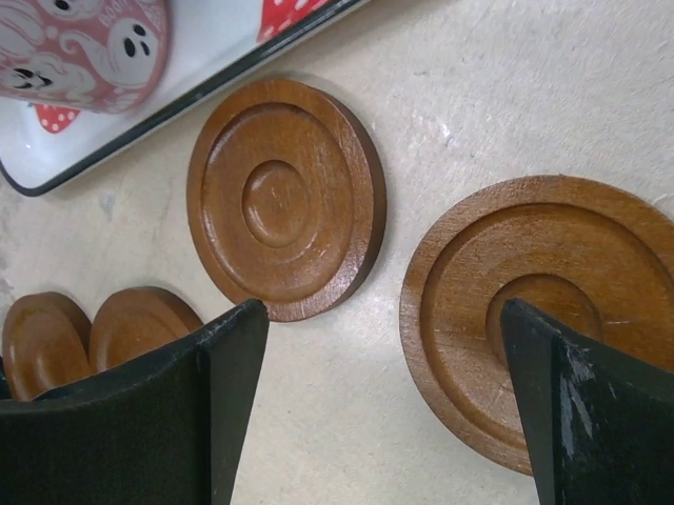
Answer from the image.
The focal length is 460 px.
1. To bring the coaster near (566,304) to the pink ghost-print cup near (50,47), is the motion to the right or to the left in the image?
Left
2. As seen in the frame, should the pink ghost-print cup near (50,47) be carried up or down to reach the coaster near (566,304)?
Down
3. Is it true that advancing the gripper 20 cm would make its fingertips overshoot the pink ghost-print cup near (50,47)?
Yes
